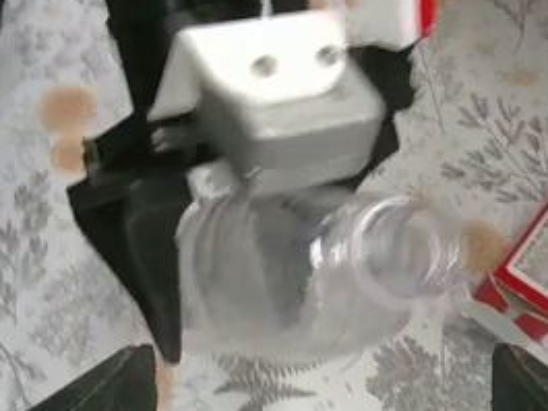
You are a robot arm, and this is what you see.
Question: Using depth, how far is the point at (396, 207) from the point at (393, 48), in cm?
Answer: 4.7cm

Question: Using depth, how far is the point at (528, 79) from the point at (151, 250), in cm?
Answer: 41.9cm

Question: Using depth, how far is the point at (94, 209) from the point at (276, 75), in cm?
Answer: 11.8cm

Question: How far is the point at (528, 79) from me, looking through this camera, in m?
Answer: 0.618m

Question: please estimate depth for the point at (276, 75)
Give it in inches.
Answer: 8.7in

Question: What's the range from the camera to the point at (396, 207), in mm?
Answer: 214mm

